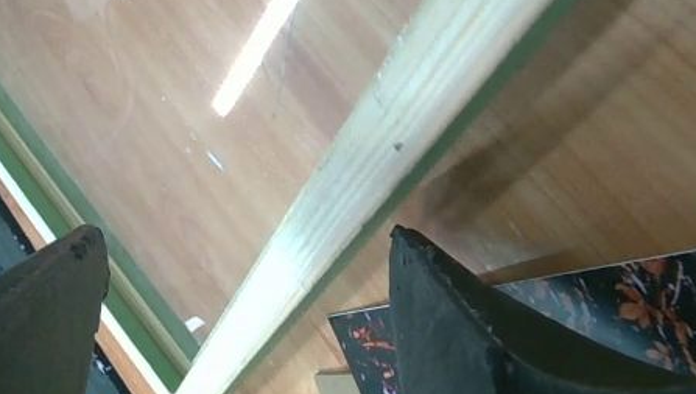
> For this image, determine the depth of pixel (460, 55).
It's roughly 12.1 cm from the lens.
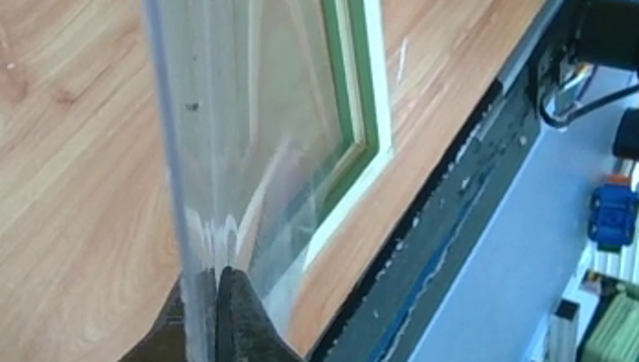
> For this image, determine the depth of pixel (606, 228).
It's roughly 109.7 cm from the lens.
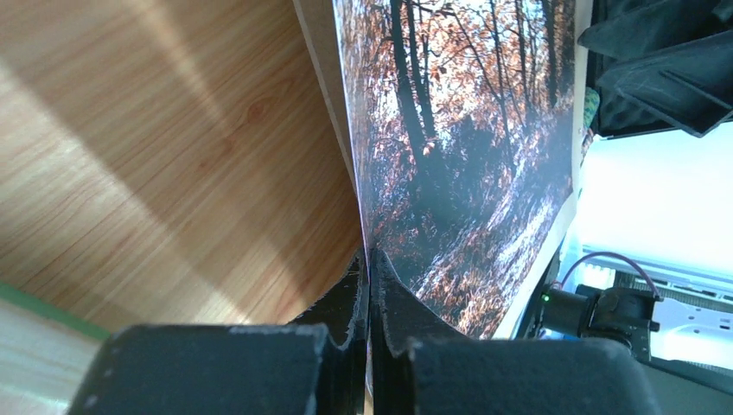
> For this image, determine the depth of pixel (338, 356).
It's roughly 4.2 cm from the lens.
